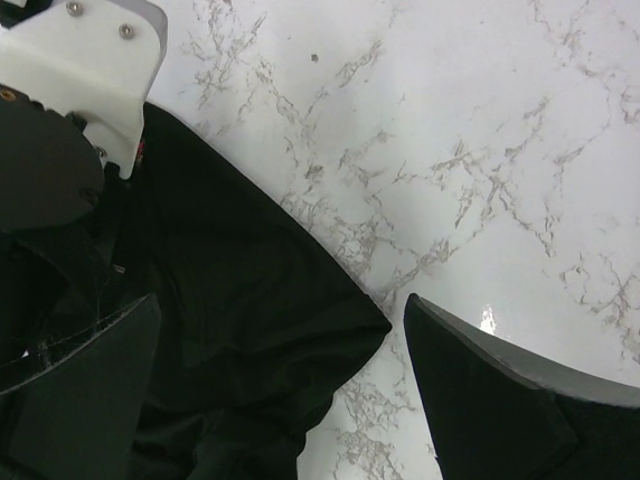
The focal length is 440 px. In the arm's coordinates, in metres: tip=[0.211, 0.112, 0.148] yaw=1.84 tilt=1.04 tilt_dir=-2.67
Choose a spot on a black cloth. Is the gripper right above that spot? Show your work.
Black cloth: at (269, 327)
Going straight down, the gripper lands at: (353, 308)
Error right in the image ≈ -0.056 m
Error up in the image ≈ -0.011 m
Image right, in the arm's axes = (cos(yaw), sin(yaw)) = (cos(1.84), sin(1.84)) = (-0.266, 0.964)
Image up, in the arm's axes = (-sin(yaw), cos(yaw)) = (-0.964, -0.266)
Move = error right × image right + error up × image up = -0.056 × (-0.266, 0.964) + (-0.011) × (-0.964, -0.266) = (0.026, -0.051) m
New position = tip + move = (0.211, 0.112) + (0.026, -0.051) = (0.237, 0.061) m
Distance to move = √(0.026² + (-0.051)²) = 0.057 m
Lined up (within 0.02 m)? 0.057 ≥ 0.02, so no
